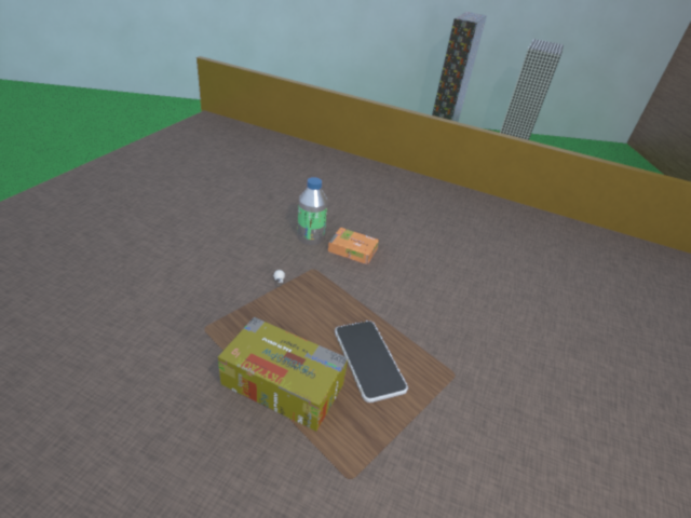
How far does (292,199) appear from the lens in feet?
3.71

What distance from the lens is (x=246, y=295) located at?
2.771 feet

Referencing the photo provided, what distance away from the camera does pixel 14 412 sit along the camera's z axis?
61.7 cm

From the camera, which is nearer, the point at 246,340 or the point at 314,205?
the point at 246,340

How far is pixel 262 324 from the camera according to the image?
0.70m

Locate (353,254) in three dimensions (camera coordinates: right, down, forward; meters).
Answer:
(0.017, -0.010, 0.953)

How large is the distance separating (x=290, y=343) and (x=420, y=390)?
222 millimetres

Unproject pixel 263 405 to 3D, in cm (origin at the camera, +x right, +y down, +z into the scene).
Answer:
(-12.1, 21.7, 66.2)

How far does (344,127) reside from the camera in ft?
4.38

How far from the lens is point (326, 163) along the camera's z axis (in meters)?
1.30

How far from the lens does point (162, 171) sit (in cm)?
117.2

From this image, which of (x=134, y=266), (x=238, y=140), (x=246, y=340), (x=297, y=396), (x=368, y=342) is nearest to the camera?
(x=297, y=396)

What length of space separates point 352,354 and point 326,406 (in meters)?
0.12

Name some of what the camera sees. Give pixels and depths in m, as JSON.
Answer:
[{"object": "box", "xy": [353, 245], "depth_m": 0.959}, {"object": "bottle", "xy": [312, 213], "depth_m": 0.937}, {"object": "phone", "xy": [370, 362], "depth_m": 0.739}]

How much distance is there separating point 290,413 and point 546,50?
7.840ft

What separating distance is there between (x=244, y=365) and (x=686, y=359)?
0.81 m

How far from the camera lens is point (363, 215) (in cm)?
110.7

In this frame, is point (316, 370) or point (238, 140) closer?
point (316, 370)
